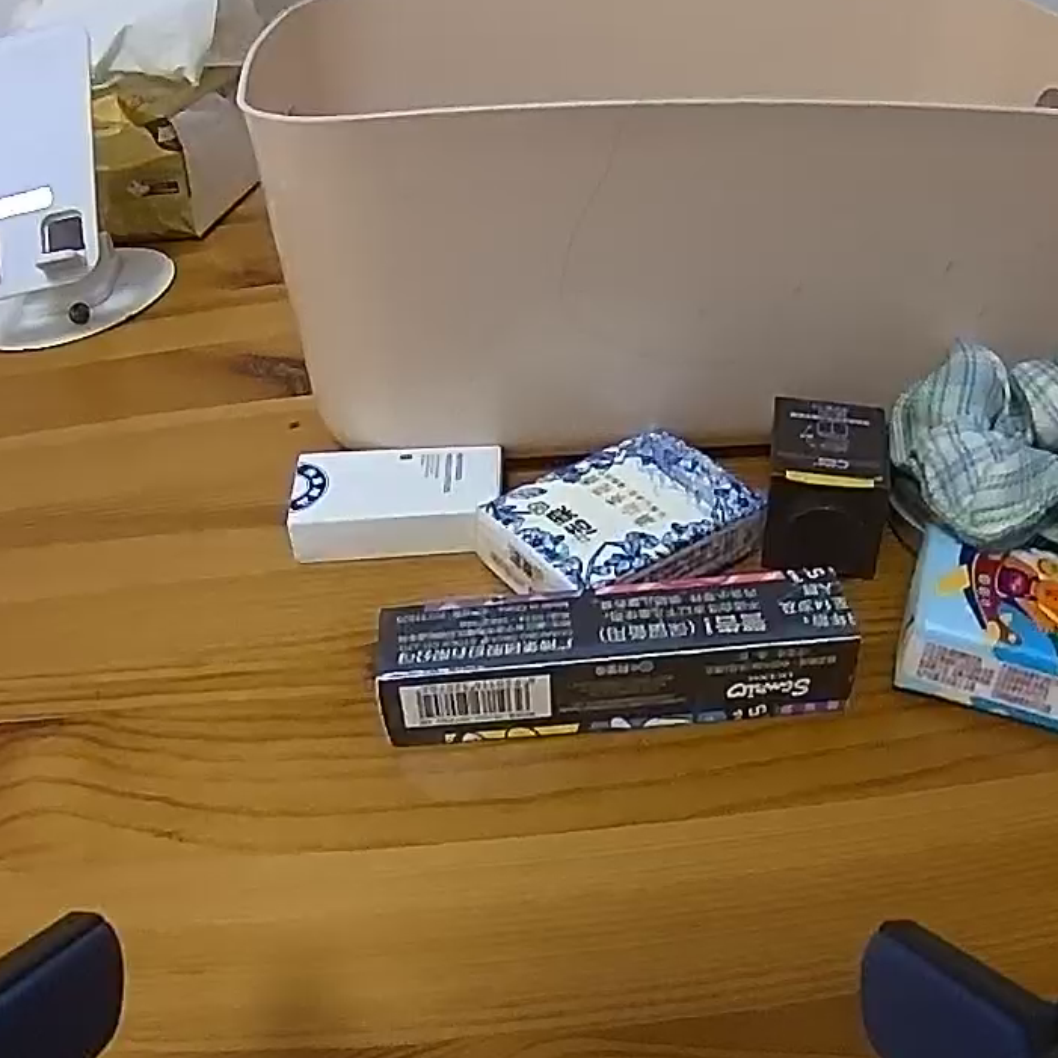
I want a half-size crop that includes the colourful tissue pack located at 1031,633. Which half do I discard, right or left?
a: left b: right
a
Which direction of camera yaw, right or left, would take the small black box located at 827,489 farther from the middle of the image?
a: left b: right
a
